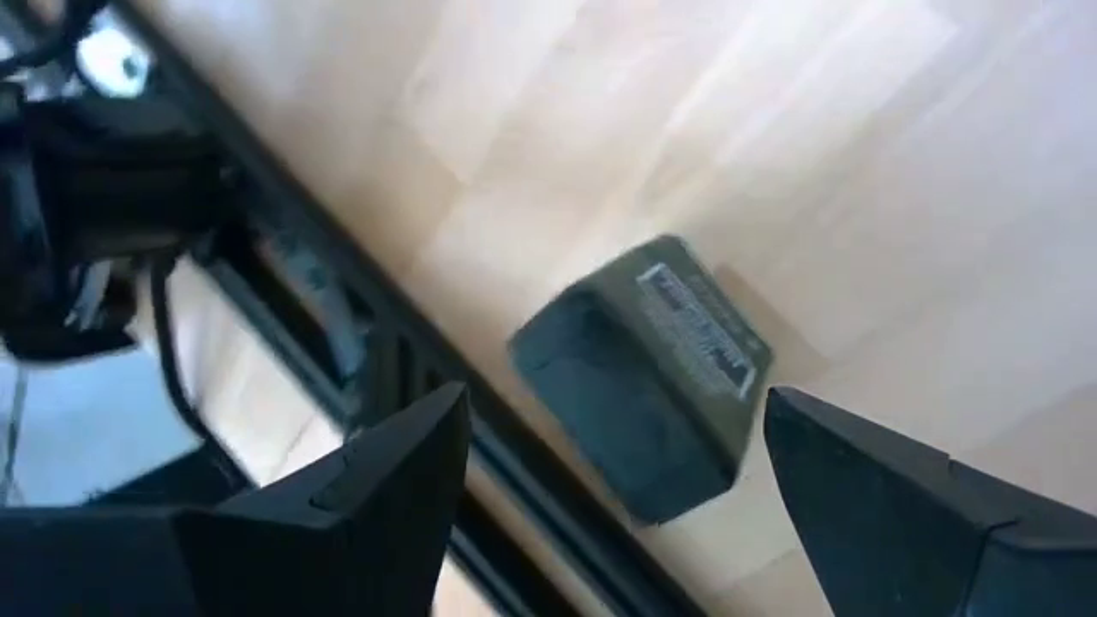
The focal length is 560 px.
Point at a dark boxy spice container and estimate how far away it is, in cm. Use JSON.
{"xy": [647, 398], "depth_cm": 12.2}
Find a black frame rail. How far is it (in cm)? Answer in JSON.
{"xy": [326, 293], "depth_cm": 23.7}
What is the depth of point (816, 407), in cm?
9.3
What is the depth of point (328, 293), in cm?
23.6
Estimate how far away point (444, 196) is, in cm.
22.9
